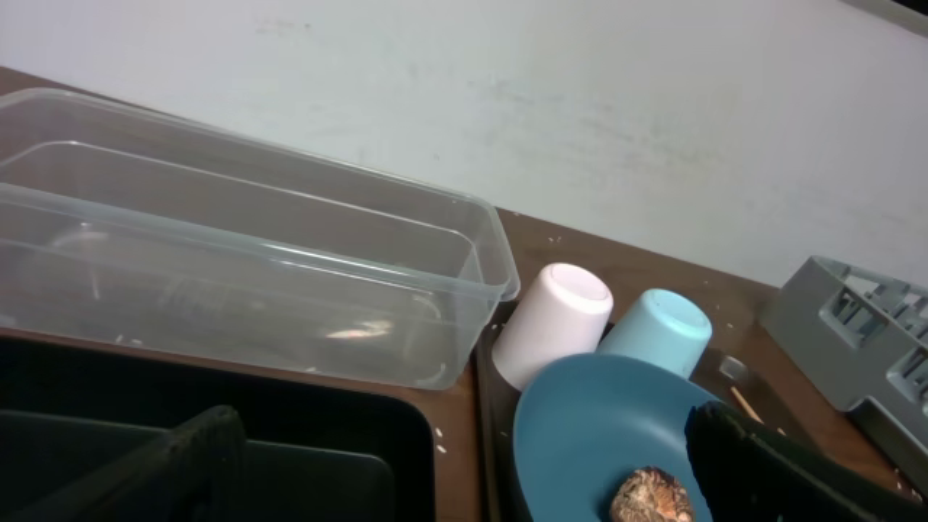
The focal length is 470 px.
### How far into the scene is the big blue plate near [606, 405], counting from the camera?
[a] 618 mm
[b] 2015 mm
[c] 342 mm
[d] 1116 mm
[c] 342 mm

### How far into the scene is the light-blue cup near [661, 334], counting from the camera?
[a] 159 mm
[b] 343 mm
[b] 343 mm

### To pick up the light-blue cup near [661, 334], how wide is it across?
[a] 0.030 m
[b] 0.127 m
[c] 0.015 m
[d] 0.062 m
[d] 0.062 m

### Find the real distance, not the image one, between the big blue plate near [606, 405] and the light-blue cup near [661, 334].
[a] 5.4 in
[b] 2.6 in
[b] 2.6 in

